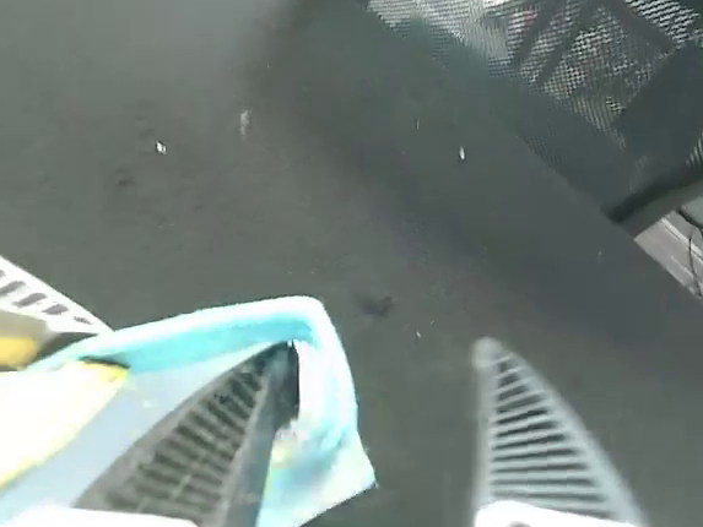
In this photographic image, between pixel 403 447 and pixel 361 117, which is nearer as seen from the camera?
pixel 403 447

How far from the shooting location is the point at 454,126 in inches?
18.16

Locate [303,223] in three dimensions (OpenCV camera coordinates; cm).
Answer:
(-3.4, -2.8, 39.0)

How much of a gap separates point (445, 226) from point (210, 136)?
0.187m

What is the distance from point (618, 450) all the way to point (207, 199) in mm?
313

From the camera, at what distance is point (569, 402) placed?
1.180 feet

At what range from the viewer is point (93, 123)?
402 mm

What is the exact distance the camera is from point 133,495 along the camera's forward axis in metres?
0.082

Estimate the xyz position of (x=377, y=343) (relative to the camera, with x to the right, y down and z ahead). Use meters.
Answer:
(0.016, 0.052, 0.356)

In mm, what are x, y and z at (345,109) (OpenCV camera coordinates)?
(-5, -124, 450)

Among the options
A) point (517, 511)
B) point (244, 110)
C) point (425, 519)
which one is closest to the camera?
point (517, 511)

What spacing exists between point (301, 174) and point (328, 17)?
0.180 meters

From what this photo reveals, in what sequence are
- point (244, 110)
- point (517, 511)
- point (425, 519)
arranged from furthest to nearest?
point (244, 110), point (425, 519), point (517, 511)

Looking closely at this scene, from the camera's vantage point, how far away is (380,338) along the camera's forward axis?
0.358 m

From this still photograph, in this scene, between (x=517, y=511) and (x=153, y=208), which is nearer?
(x=517, y=511)

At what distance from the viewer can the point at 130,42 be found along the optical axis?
1.464 ft

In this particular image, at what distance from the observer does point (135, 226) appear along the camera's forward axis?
0.367m

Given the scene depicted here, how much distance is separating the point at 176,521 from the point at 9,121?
1.322 feet

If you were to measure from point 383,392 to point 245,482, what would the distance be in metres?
0.253

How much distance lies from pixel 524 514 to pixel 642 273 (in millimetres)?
391

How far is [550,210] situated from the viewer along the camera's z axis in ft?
1.428

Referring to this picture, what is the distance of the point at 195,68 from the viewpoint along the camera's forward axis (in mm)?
444

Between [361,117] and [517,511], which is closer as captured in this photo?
[517,511]
